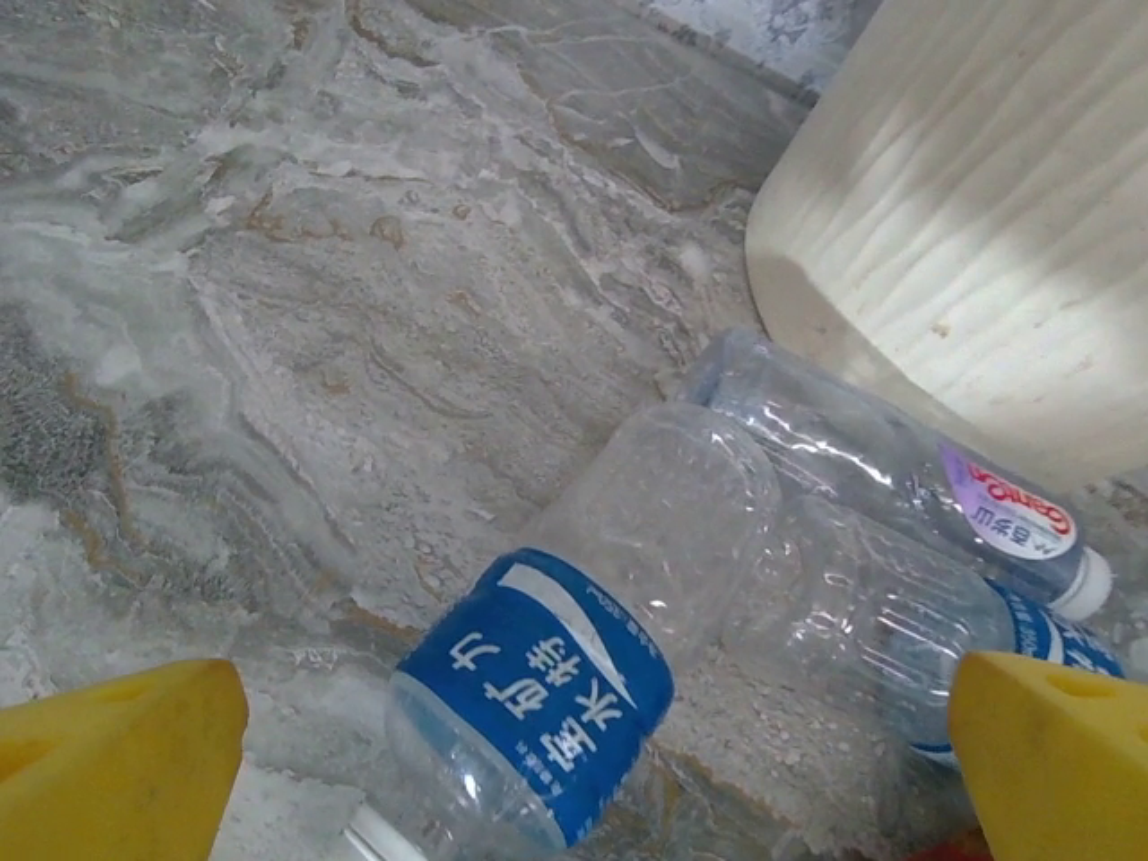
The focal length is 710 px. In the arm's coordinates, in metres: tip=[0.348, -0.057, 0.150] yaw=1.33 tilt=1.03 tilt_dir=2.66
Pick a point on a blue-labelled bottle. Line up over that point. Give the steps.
Blue-labelled bottle: pixel (528, 700)
Where the gripper would land: (465, 754)
Gap right in the image ≈ 0.011 m
Gap up in the image ≈ 0.012 m
Image right, in the arm's axes = (cos(yaw), sin(yaw)) = (cos(1.33), sin(1.33)) = (0.238, 0.971)
Image up, in the arm's axes = (-sin(yaw), cos(yaw)) = (-0.971, 0.238)
Move = gap right * image right + gap up * image up = 0.011 * (0.238, 0.971) + 0.012 * (-0.971, 0.238) = (-0.009, 0.014) m
New position = tip + move = (0.348, -0.057) + (-0.009, 0.014) = (0.339, -0.043) m
Length of the move = sqrt((-0.009)^2 + 0.014^2) = 0.017 m
Lined up before the move (within 0.02 m)? 0.017 < 0.02, so yes
